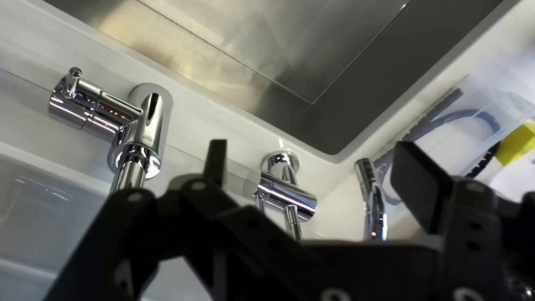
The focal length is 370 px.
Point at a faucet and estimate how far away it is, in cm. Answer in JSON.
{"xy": [129, 122], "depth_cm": 39.0}
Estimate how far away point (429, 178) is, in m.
0.134
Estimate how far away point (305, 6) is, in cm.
57.6
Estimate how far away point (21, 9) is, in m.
0.379
